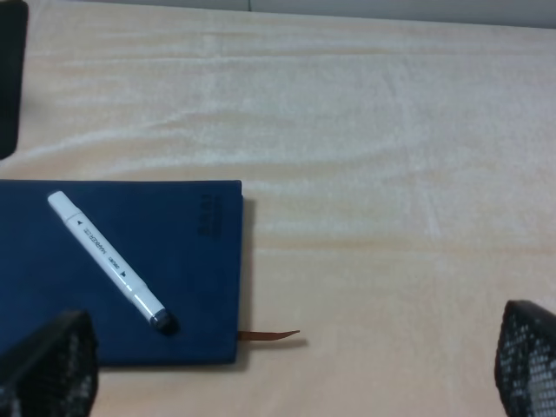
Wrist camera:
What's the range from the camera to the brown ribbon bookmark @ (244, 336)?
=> Somewhere near 37.2 centimetres.
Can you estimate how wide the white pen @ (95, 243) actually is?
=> That'd be about 1.4 centimetres.
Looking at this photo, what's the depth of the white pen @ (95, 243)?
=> It's 39.0 centimetres away.
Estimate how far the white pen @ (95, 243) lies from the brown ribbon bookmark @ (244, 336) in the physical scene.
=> 12.9 centimetres or so.
